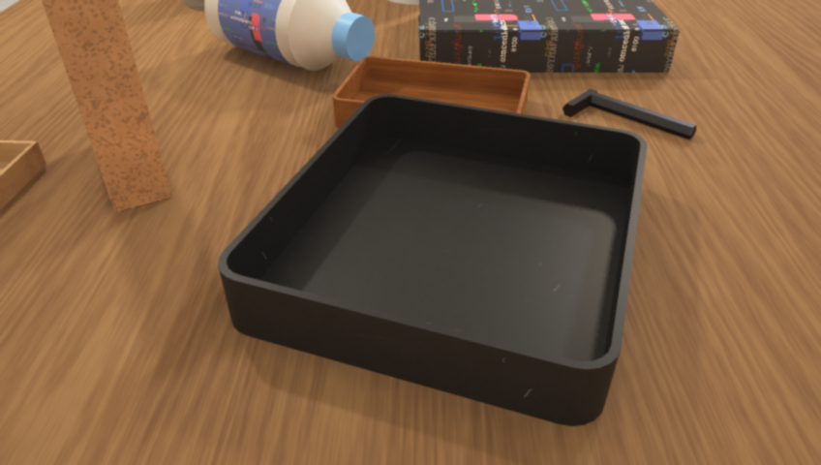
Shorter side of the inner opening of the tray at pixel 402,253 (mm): 146 mm
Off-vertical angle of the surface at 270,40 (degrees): 9 degrees
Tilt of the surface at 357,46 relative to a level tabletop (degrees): 90 degrees
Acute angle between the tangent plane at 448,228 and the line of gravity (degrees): 90 degrees
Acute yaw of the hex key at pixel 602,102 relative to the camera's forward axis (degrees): 47 degrees
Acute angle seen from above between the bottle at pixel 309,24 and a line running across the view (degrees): 37 degrees
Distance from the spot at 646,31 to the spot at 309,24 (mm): 232 mm
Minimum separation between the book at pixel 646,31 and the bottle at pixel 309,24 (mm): 32 mm
